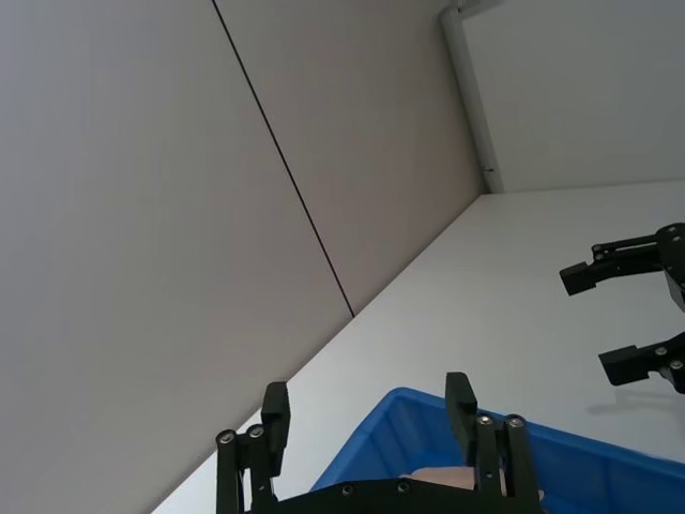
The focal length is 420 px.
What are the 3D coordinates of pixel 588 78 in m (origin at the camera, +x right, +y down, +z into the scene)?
(0.369, -0.261, 0.633)

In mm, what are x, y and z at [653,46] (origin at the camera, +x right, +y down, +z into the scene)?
(419, -277, 567)

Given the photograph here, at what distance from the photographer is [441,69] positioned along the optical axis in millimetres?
761

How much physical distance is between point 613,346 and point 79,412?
1.691 feet

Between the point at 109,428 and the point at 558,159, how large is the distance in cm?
75.0

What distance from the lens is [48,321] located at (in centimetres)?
37.4

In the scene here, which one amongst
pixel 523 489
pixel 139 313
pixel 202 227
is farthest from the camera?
pixel 202 227

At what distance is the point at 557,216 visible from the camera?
66.3 cm

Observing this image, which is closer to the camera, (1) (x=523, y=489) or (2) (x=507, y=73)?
(1) (x=523, y=489)

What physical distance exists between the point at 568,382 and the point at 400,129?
0.457 m

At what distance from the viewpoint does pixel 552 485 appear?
0.961 feet

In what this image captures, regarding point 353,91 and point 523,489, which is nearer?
point 523,489

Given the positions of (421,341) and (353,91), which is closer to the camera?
(421,341)

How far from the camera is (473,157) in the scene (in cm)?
84.1

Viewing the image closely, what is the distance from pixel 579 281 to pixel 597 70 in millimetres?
495

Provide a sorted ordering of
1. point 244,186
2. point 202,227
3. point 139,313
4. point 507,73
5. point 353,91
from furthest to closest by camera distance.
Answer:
point 507,73, point 353,91, point 244,186, point 202,227, point 139,313

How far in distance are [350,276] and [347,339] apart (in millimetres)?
95

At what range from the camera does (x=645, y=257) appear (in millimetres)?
265

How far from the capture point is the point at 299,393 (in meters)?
0.521

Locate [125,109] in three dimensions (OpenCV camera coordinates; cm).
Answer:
(-21.7, -14.0, 41.5)

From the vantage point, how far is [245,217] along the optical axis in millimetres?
508

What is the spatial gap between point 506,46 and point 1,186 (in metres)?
0.707

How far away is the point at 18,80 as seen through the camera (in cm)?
35.8
